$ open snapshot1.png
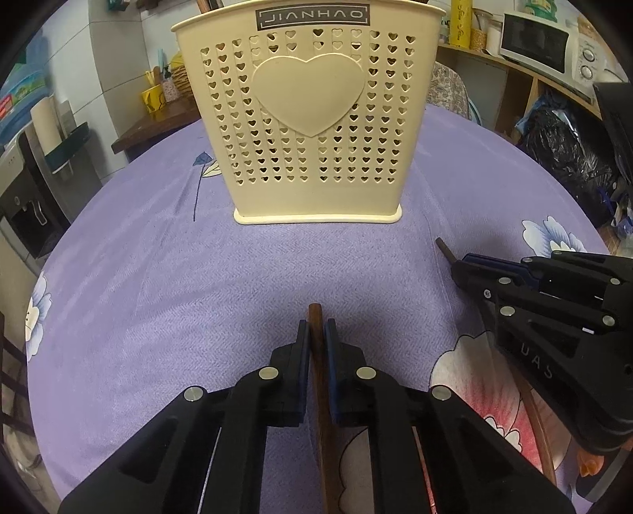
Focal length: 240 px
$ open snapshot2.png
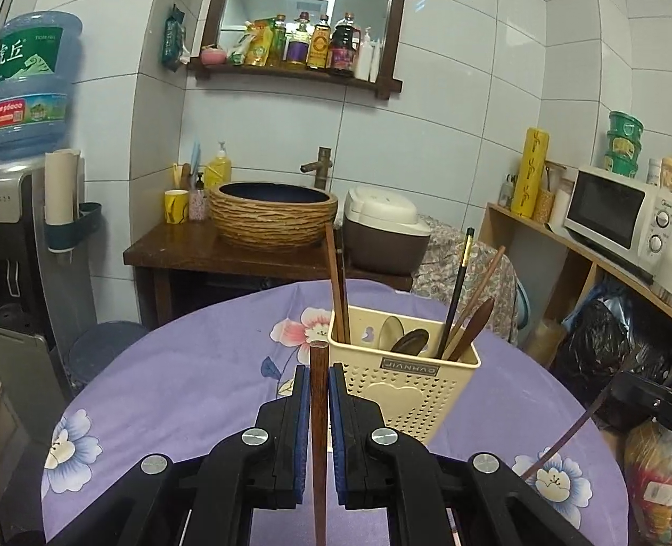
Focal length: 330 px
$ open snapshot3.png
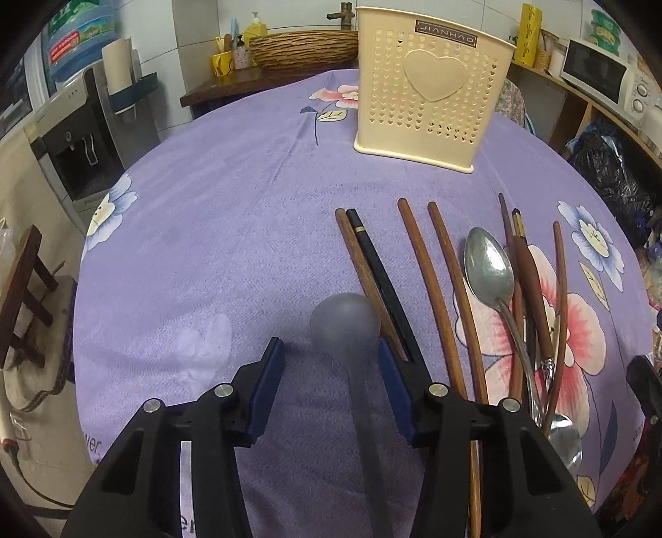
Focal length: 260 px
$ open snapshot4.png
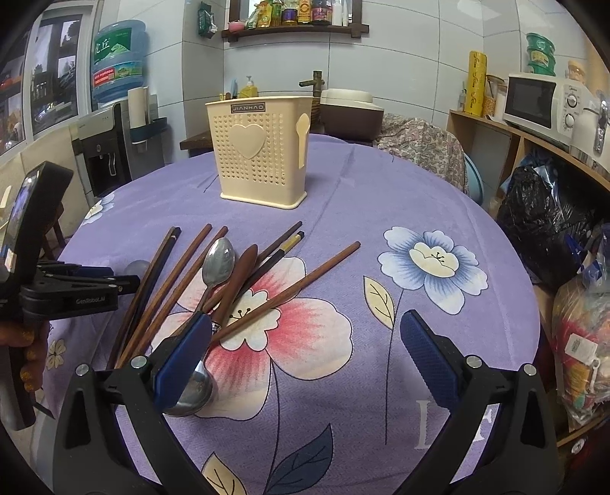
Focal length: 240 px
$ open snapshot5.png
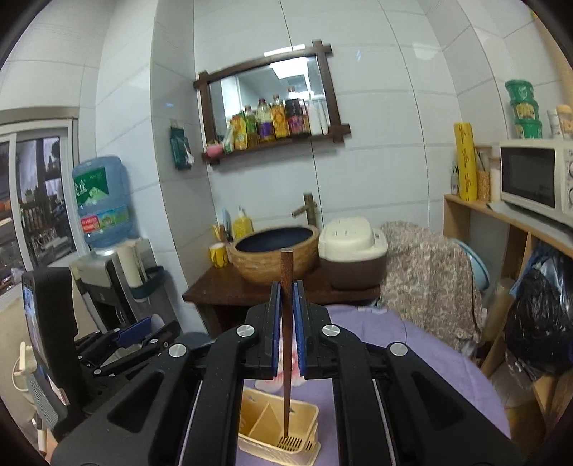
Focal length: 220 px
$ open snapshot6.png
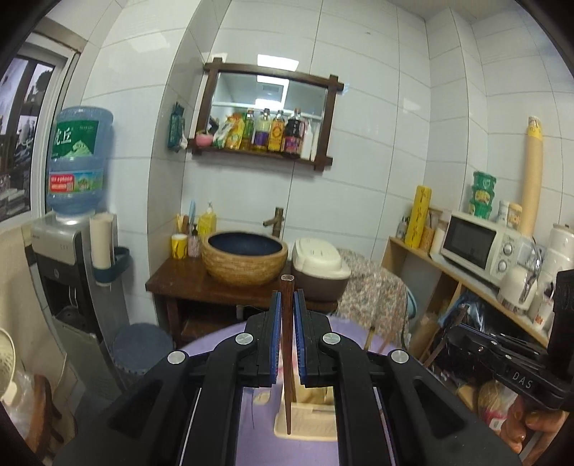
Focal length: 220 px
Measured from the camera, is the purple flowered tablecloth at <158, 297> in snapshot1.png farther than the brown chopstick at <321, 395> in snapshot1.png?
yes
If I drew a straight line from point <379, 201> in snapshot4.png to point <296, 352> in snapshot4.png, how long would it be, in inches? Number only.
10.6
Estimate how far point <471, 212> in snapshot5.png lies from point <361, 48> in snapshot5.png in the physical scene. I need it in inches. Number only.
42.0
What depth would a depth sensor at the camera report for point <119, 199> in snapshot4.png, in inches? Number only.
14.3
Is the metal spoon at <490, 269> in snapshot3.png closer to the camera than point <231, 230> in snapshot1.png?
yes
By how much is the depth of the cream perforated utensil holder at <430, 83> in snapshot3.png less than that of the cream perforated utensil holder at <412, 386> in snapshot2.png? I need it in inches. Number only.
4.7
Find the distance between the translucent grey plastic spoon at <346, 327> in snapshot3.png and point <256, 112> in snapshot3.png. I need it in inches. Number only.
13.8
